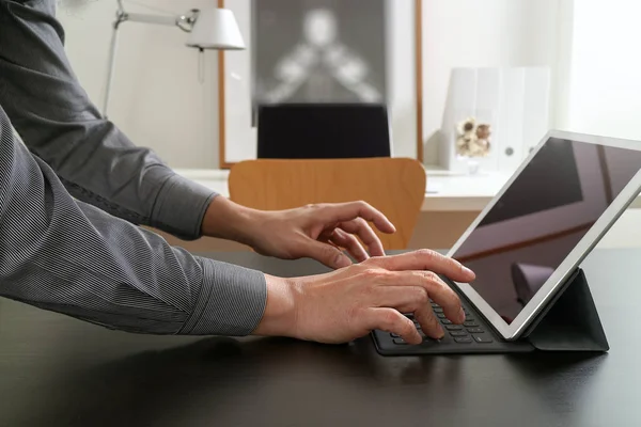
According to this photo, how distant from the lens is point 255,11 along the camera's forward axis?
2680 mm

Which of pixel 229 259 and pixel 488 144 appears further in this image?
pixel 488 144

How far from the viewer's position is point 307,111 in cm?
236

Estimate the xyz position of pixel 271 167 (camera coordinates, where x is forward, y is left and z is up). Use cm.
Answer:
(169, 11, 11)

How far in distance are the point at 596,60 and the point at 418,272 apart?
2015mm

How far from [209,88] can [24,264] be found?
224 centimetres

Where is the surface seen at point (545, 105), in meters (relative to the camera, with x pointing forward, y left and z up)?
(2.53, -0.77, 0.37)

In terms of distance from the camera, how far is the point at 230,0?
266 cm

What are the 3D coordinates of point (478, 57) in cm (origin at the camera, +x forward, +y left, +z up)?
(277, -59, 58)

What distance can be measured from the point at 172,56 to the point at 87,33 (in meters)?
0.32

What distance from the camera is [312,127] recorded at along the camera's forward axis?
7.72 ft

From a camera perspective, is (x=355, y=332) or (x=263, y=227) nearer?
(x=355, y=332)

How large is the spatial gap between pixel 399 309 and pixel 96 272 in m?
0.25

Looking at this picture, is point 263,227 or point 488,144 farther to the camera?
point 488,144

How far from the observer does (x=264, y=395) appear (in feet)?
1.73

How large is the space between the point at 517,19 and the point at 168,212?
206cm

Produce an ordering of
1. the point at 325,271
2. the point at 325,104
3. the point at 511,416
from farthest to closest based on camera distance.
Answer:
the point at 325,104 → the point at 325,271 → the point at 511,416

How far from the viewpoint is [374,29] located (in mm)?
2701

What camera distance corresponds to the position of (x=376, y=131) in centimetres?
236

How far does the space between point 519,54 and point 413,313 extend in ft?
7.65

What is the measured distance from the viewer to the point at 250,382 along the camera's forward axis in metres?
0.55

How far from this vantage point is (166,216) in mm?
1062

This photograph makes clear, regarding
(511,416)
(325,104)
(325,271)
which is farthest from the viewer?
(325,104)
